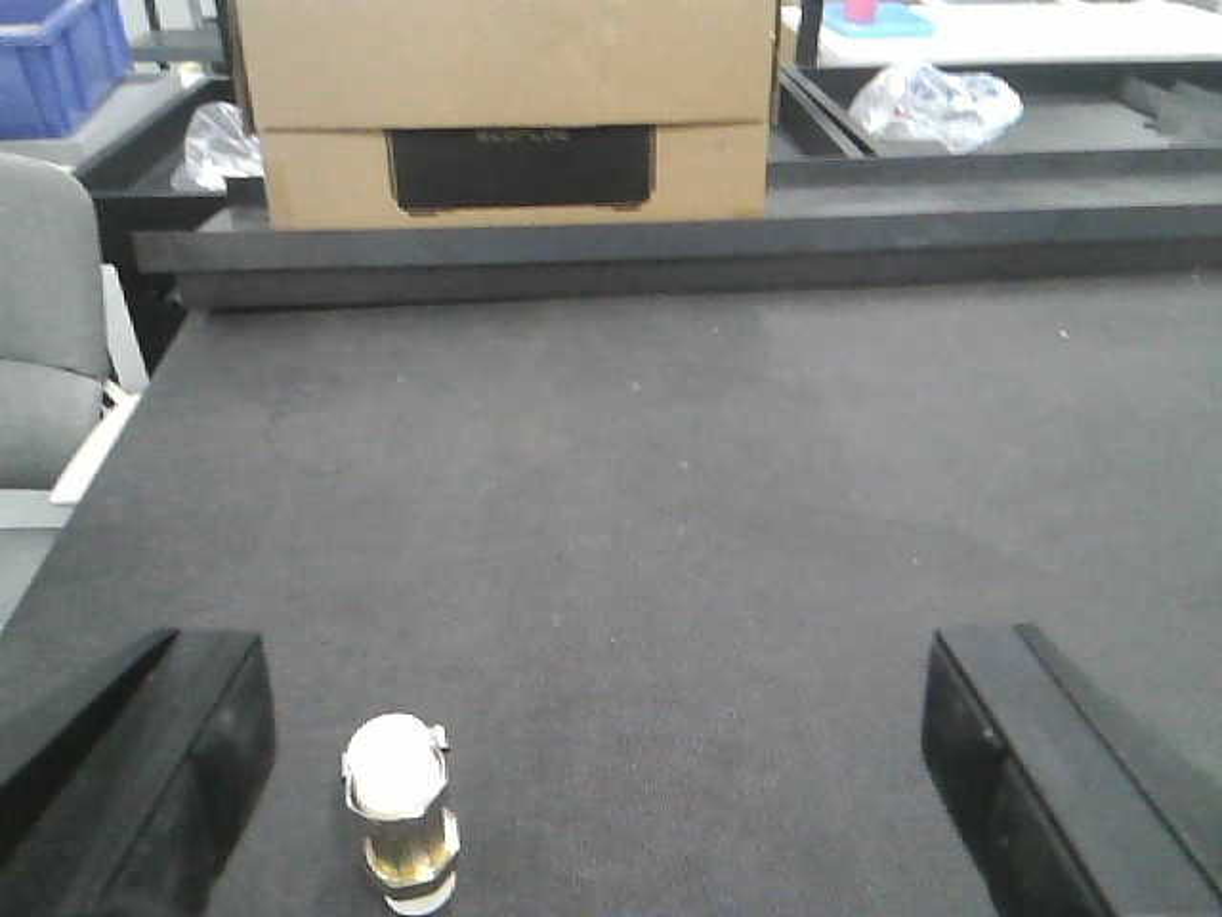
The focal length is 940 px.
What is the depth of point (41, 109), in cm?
129.1
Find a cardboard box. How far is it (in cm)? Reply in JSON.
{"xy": [506, 98], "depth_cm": 81.7}
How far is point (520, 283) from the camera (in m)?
0.882
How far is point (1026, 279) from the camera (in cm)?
94.5
